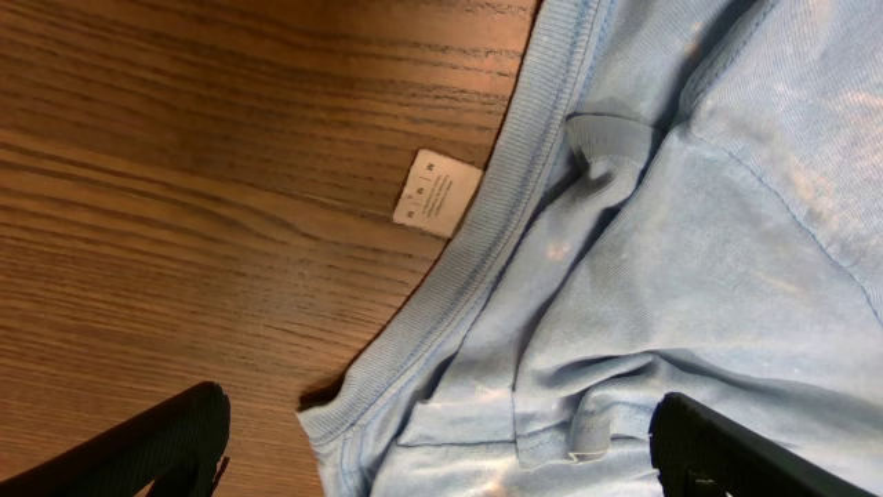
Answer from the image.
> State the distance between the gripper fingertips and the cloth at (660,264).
Looks like 0.11 meters.
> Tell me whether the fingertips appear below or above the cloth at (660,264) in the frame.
The fingertips appear below the cloth at (660,264) in the frame.
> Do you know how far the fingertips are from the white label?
0.08 meters, roughly.
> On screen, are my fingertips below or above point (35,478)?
The fingertips appear above point (35,478) in the photo.
